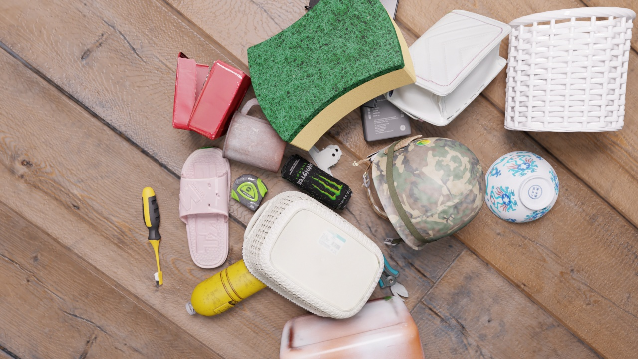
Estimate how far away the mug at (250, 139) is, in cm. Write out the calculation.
Endpoints: (255, 98), (237, 161)
Actual span ≈ 12.0 cm
Span in pixels = √((255 - 237)² + (161 - 98)²) = 66 px
Focal length ≈ 460 px
Distance from the camera = focal length × actual span / span in pixels = 460 × 12.0 / 66 = 83.6 cm
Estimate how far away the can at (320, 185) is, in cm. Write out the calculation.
Endpoints: (284, 163), (348, 203)
Actual span ≈ 14.1 cm
Span in pixels = √((348 - 284)² + (203 - 163)²) = 75 px
Distance from the camera = focal length × actual span / span in pixels = 460 × 14.1 / 75 = 86.5 cm
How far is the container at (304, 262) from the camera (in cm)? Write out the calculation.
Endpoints: (251, 217), (371, 294)
Actual span ≈ 25.3 cm
Span in pixels = √((371 - 251)² + (294 - 217)²) = 143 px
Distance from the camera = focal length × actual span / span in pixels = 460 × 25.3 / 143 = 81.4 cm
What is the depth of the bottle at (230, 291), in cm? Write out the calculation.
Endpoints: (187, 311), (252, 274)
Actual span ≈ 14.4 cm
Span in pixels = √((252 - 187)² + (311 - 274)²) = 75 px
Distance from the camera = focal length × actual span / span in pixels = 460 × 14.4 / 75 = 88.3 cm
